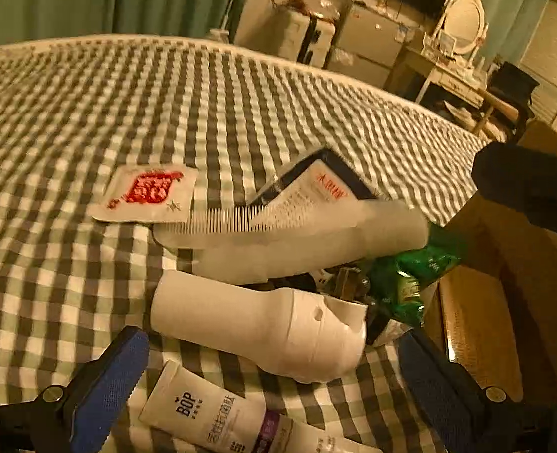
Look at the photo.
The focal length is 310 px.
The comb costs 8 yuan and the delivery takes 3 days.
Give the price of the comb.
The comb costs 8 yuan.
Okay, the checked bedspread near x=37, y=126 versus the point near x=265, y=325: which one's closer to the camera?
the point near x=265, y=325
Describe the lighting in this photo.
Dim, warm indoor light
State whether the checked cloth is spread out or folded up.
The checked cloth is spread out.
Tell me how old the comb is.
I can't tell the comb's age from the photo.
